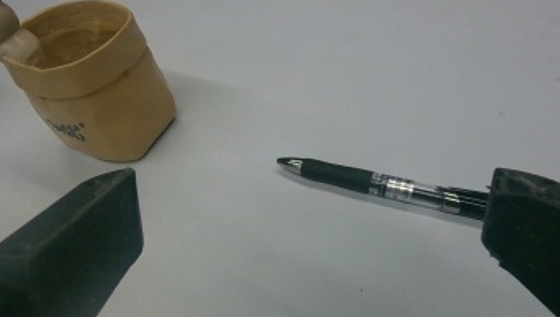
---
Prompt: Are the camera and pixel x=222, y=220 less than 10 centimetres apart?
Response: No

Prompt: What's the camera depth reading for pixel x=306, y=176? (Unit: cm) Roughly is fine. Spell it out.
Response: Nineteen centimetres

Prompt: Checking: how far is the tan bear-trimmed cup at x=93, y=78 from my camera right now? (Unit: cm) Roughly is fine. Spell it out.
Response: Eighteen centimetres

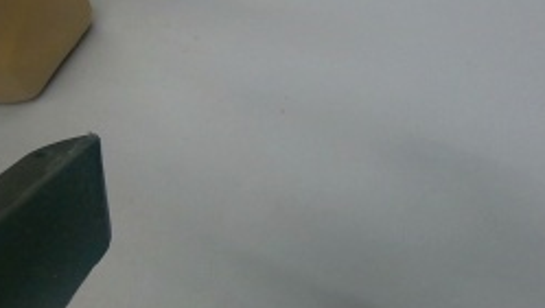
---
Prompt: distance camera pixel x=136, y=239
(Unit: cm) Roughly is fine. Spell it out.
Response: Sixteen centimetres

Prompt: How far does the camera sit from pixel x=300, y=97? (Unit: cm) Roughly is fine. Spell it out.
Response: Seventeen centimetres

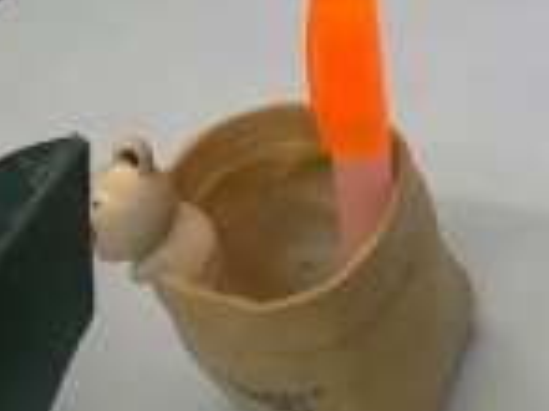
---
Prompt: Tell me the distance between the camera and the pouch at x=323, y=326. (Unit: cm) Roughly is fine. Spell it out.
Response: Nineteen centimetres

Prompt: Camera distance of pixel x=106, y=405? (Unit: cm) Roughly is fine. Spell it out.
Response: Twenty-nine centimetres

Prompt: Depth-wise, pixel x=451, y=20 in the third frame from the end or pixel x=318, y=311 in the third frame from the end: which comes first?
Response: Pixel x=318, y=311 in the third frame from the end

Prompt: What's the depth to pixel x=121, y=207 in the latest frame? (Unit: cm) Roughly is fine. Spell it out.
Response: Nineteen centimetres

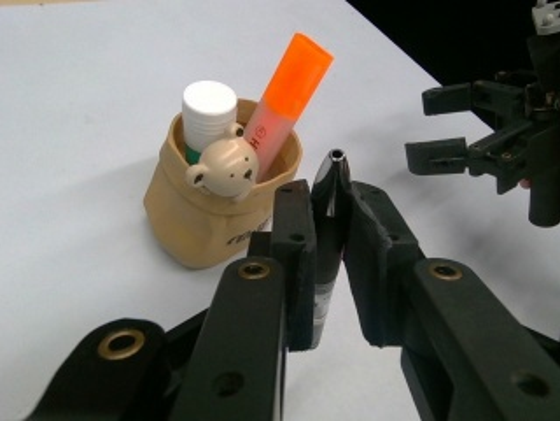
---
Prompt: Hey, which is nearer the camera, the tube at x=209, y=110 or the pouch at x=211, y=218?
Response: The tube

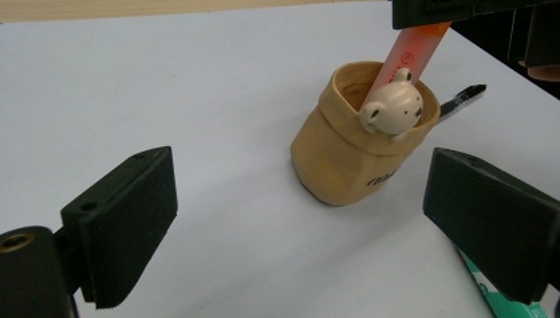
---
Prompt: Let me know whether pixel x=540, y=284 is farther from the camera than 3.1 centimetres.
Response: Yes

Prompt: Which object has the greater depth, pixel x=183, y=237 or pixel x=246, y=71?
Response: Pixel x=246, y=71

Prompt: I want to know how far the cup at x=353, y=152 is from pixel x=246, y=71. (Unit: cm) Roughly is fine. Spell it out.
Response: Seventeen centimetres

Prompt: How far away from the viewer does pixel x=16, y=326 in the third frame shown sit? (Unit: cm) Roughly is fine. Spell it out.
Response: Eight centimetres

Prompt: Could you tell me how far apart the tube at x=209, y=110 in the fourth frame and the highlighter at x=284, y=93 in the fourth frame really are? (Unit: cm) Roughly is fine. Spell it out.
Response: Five centimetres

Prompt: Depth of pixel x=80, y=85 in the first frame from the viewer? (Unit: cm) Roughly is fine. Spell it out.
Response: Eighteen centimetres

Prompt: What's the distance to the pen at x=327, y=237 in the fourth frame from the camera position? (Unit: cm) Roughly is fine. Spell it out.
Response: Twelve centimetres

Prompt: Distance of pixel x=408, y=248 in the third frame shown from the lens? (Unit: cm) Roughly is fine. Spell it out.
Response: Twenty centimetres

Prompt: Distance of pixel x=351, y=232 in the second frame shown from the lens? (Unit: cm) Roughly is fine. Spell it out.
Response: Fifteen centimetres

